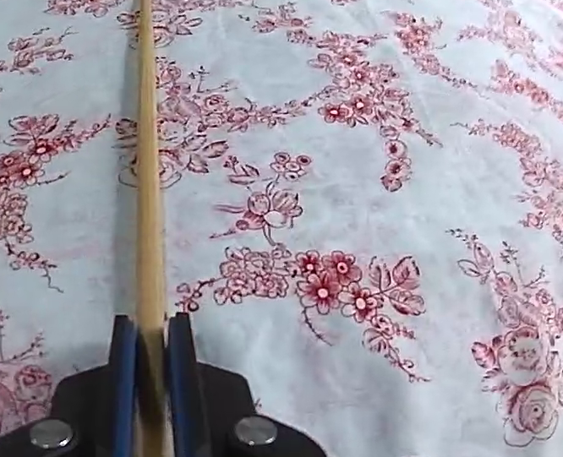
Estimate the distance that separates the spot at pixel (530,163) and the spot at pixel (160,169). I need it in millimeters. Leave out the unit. 148
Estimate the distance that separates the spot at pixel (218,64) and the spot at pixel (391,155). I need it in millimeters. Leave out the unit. 78
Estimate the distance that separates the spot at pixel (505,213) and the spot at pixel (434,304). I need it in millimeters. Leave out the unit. 53
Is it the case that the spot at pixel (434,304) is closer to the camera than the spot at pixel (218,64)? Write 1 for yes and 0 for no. 1
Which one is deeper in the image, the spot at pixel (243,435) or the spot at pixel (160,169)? spot at pixel (160,169)
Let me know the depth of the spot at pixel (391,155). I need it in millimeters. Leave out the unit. 185
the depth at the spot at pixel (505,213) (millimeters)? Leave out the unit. 176
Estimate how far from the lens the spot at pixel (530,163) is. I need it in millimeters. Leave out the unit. 197
